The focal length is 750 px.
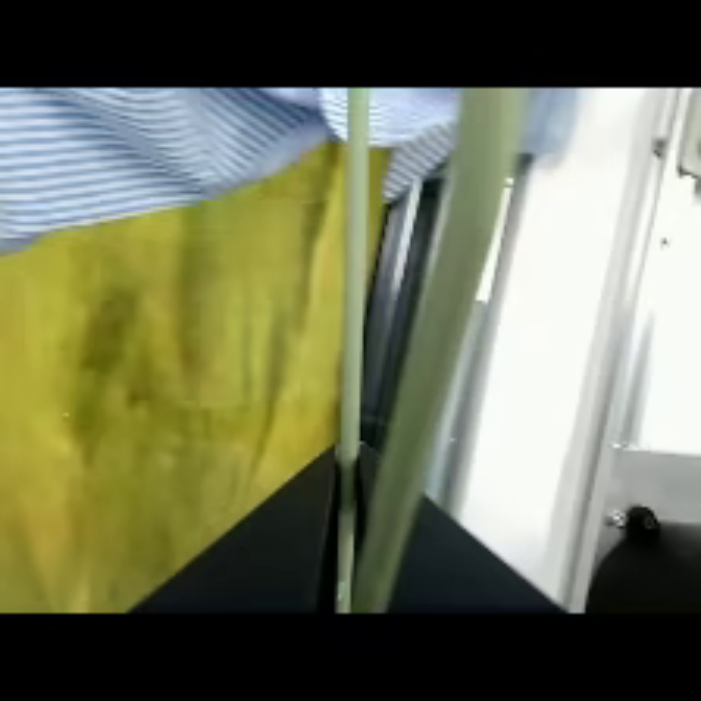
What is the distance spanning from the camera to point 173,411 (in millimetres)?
346

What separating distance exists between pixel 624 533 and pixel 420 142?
23.4 cm

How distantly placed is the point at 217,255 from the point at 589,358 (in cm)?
21.7

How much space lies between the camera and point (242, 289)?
35.1cm

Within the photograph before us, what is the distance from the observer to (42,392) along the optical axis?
1.070ft

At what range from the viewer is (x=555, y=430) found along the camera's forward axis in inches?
16.32

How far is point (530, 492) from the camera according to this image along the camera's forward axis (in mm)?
411

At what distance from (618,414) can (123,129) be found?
11.45 inches

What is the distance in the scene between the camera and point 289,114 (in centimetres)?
32.5

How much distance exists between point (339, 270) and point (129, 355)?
0.11m

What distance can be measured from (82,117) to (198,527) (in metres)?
0.19

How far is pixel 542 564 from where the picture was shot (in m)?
0.42

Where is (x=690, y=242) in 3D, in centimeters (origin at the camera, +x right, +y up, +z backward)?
(20.2, 6.7, -41.8)

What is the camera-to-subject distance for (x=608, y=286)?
1.379 feet

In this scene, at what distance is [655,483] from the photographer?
1.344ft

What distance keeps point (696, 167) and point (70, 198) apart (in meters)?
0.32

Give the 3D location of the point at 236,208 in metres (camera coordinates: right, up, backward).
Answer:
(-0.041, 0.071, -0.345)

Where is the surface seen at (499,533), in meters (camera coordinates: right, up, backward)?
(0.094, -0.093, -0.408)
